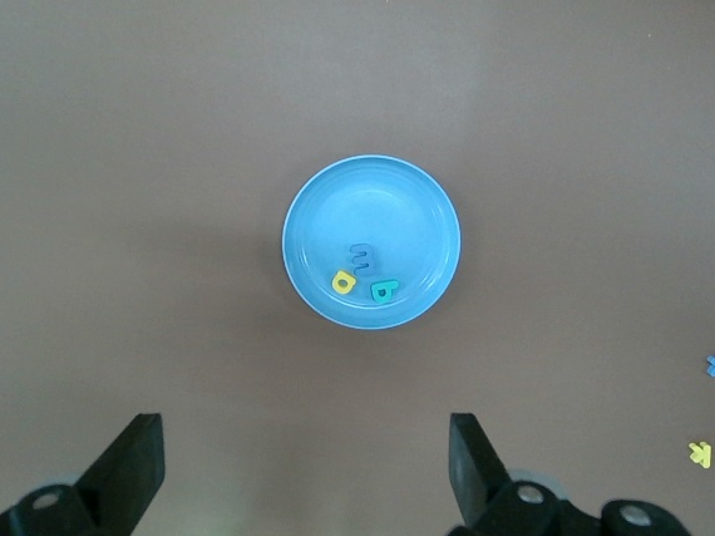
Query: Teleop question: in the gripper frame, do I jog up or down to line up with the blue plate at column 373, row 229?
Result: You'd move up.
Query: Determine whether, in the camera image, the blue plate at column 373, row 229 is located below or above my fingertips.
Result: In the camera image, the blue plate at column 373, row 229 is above the fingertips.
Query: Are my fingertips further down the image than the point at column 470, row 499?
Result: No.
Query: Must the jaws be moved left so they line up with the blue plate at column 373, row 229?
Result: No.
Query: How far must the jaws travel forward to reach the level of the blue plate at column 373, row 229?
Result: 39.6 cm along the approach axis.
